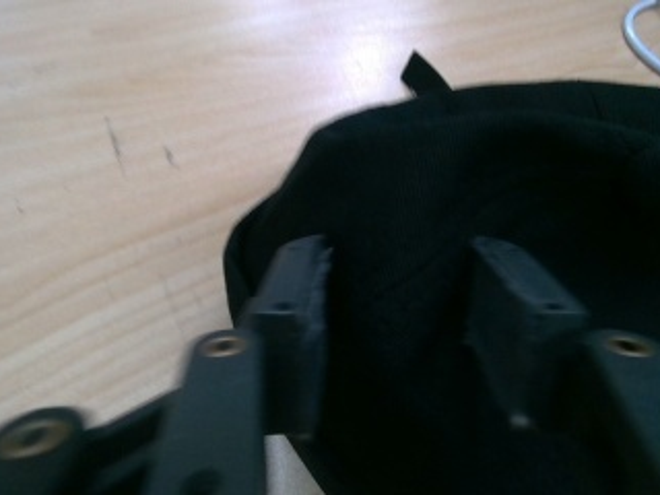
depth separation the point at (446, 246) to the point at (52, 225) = 7.6cm.
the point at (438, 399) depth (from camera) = 9.7cm.
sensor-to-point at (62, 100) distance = 23.4cm.
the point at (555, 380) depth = 7.1cm.
